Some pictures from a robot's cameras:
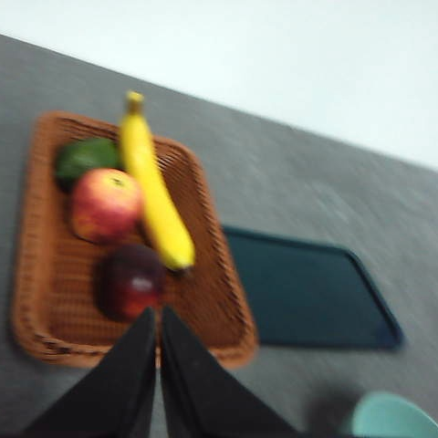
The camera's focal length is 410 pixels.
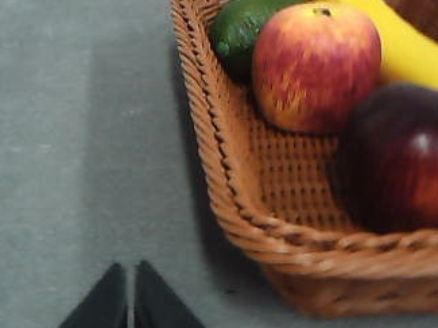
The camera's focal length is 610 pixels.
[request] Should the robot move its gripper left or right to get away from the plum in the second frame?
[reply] left
